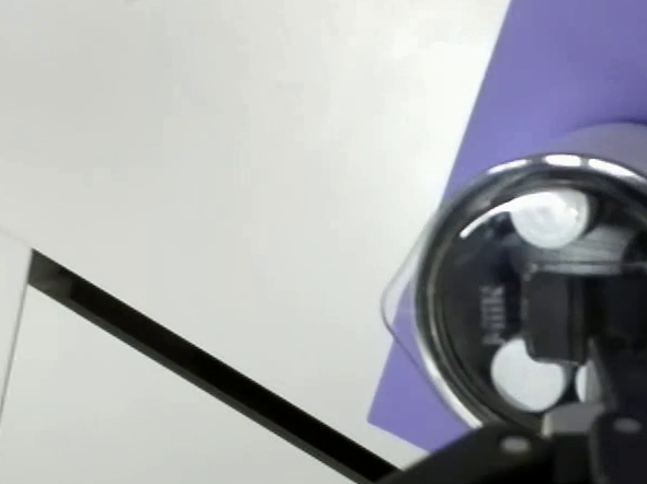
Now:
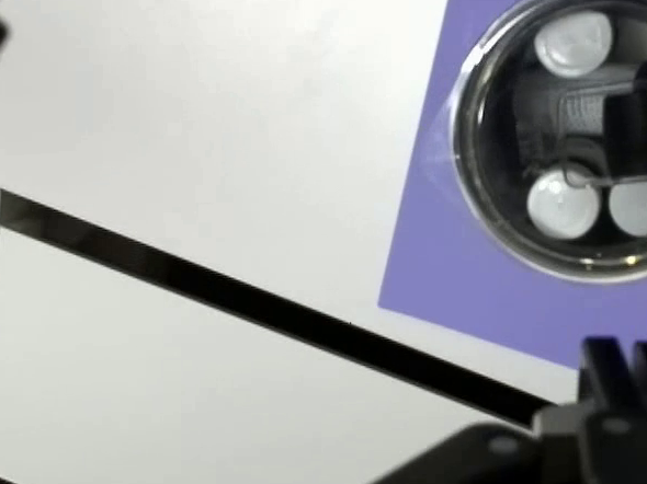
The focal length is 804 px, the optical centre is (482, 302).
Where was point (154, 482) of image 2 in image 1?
out of view
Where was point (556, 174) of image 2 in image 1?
[518, 346]
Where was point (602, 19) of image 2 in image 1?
[580, 196]
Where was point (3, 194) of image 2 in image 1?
[35, 254]
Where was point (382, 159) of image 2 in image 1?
[388, 275]
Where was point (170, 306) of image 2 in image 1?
[172, 385]
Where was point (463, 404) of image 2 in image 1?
out of view
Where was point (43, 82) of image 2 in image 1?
[83, 157]
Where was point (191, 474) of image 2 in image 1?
out of view
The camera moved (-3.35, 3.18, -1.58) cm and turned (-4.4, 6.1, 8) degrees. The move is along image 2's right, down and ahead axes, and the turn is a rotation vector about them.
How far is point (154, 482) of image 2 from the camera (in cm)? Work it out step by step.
Match in image 1: out of view, so can't triangulate
Estimated depth: about 43.0 cm
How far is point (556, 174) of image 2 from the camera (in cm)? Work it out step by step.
Match in image 1: (518, 346)
Lens distortion: small
With the camera's turn undone = (518, 346) rotated by (4.4, -6.1, -8) degrees = (434, 285)
Disparity in x = 434 - 556 = -122 px
Pixels from centre = 434 - 482 = -48 px
Depth = (focal length * move right - pixels from centre * move ahead) / disparity = (804 * (-3.35) - (-48) * (-1.58)) / (-122) = (-2693.4 - 75.84) / (-122) = -2769.24 / (-122) = 22.7 cm
